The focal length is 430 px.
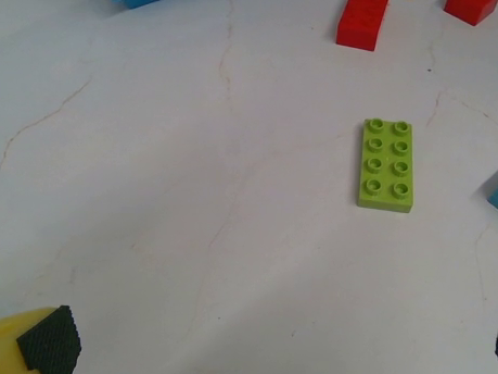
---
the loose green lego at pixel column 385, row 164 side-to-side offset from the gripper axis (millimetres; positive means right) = 64
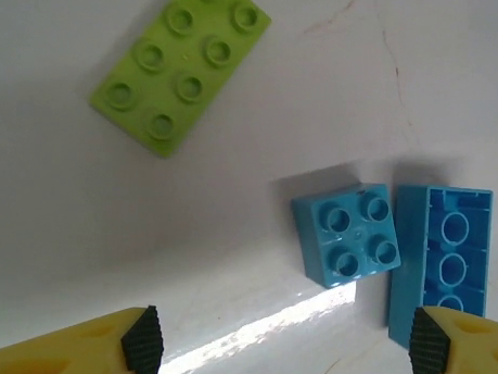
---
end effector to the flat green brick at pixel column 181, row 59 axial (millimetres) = 77
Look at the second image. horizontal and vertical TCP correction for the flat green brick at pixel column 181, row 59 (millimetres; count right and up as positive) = (-34, 43)
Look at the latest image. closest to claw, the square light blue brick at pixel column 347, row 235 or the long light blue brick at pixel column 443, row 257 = square light blue brick
